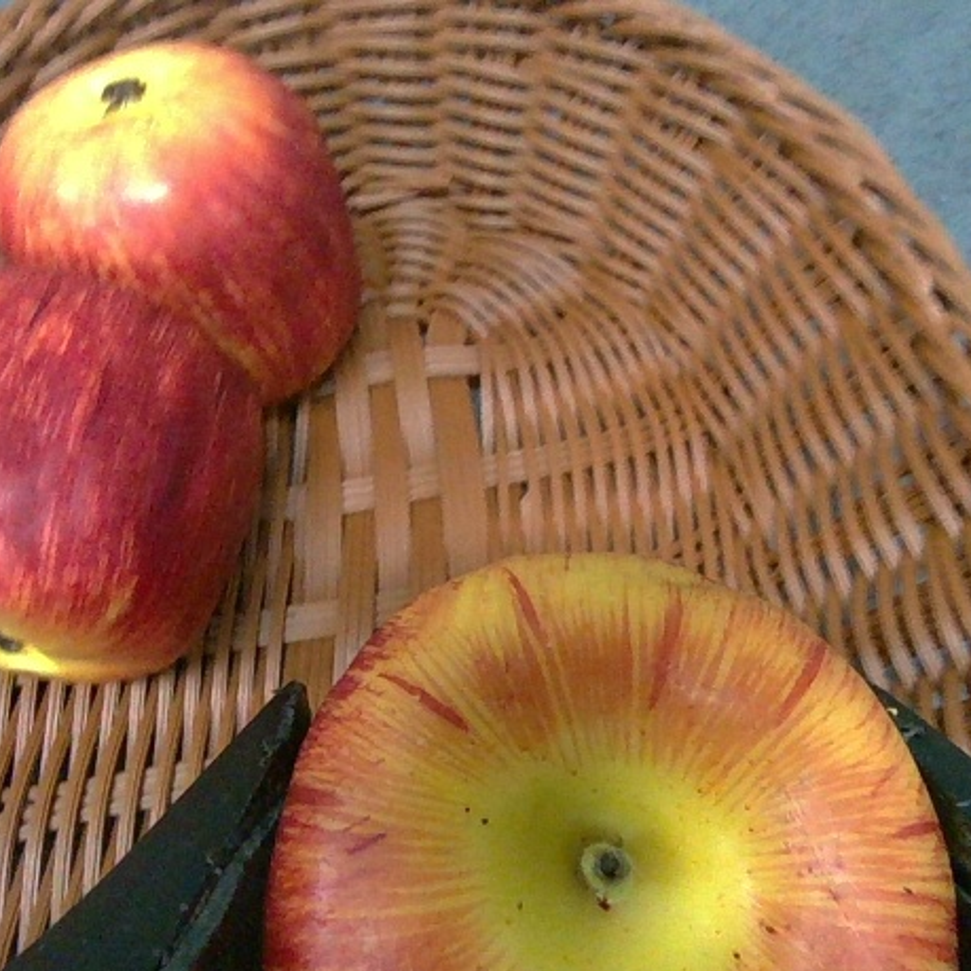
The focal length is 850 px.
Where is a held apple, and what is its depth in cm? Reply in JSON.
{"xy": [608, 815], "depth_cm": 7.1}
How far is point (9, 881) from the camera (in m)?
0.152
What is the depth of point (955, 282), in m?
0.164
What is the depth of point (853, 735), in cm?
7.3
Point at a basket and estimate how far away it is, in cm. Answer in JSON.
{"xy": [701, 360], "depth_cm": 20.7}
